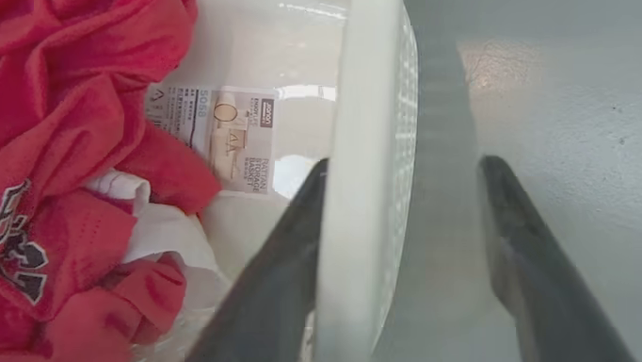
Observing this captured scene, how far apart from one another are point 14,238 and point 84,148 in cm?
4.2

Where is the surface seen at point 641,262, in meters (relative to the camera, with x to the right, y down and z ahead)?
(0.141, 0.037, 0.184)

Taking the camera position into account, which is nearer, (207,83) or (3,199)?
(3,199)

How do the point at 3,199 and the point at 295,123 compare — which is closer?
the point at 3,199

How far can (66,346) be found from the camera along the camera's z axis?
0.196 m

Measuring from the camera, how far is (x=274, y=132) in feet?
0.796

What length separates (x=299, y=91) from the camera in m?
0.236

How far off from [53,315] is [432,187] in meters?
0.159

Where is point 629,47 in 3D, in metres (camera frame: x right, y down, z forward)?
(0.136, -0.060, 0.182)

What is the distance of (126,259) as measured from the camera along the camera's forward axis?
21.0cm

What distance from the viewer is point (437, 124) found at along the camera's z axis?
216mm

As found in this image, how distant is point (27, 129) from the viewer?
0.665 ft

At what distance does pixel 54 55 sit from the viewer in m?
0.204

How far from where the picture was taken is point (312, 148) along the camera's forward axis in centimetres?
23.4

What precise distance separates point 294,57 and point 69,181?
0.106 metres

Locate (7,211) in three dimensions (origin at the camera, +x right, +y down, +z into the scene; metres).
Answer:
(-0.108, 0.010, 0.189)

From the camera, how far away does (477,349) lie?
21.3 centimetres

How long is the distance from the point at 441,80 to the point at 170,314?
0.155m

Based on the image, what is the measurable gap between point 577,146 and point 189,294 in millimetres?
185

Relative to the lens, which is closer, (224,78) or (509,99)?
(509,99)

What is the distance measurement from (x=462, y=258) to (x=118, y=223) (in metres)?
0.145
